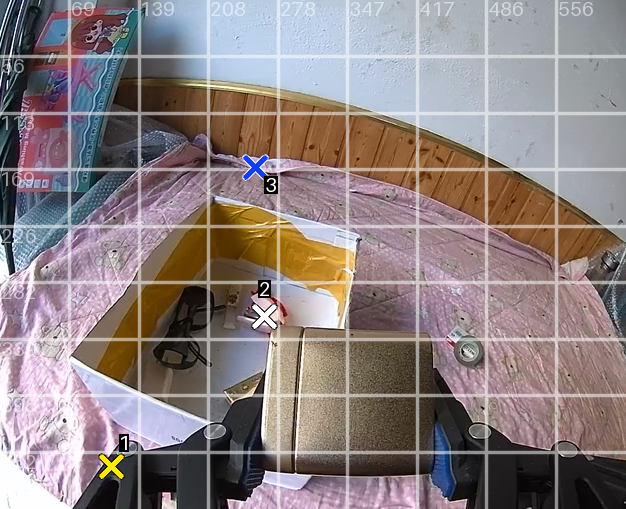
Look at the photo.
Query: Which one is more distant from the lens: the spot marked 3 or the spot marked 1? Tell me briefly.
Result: Probably the spot marked 3.
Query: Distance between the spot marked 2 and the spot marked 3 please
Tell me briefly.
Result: Estimated: 52.1 centimeters.
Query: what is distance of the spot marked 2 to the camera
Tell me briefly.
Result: About 38.8 centimeters from the camera.
